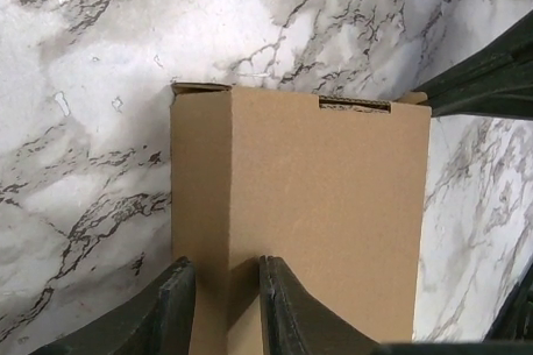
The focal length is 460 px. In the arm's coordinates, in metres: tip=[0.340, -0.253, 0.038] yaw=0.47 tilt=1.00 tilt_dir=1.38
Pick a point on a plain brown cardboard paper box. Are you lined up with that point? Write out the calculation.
Plain brown cardboard paper box: pixel (307, 179)
Spot straight below the gripper: (226, 266)
Error right in the image ≈ 0.028 m
Error up in the image ≈ 0.027 m
Image right, in the arm's axes = (cos(yaw), sin(yaw)) = (cos(0.47), sin(0.47)) = (0.892, 0.453)
Image up, in the arm's axes = (-sin(yaw), cos(yaw)) = (-0.453, 0.892)
Move = error right × image right + error up × image up = 0.028 × (0.892, 0.453) + 0.027 × (-0.453, 0.892) = (0.013, 0.037) m
Target = tip + move = (0.340, -0.253) + (0.013, 0.037) = (0.353, -0.216) m
Distance to move = √(0.013² + 0.037²) = 0.039 m
Lined up (within 0.02 m)? 0.039 ≥ 0.02, so no
